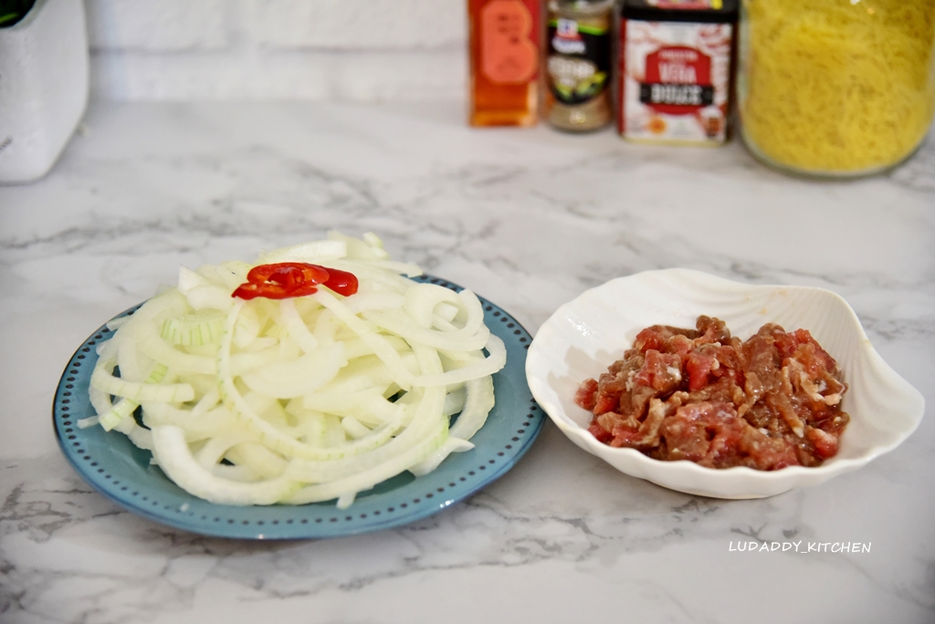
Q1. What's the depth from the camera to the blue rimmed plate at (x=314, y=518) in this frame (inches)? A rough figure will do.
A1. That's 22 in.

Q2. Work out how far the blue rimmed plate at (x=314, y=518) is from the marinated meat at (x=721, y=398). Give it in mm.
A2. approx 171 mm

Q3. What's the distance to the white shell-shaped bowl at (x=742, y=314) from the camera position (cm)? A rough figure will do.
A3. 67 cm.

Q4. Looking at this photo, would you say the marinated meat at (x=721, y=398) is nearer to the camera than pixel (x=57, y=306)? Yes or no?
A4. yes

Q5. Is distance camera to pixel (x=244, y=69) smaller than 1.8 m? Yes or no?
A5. yes

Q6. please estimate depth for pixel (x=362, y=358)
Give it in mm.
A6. Close to 622 mm.

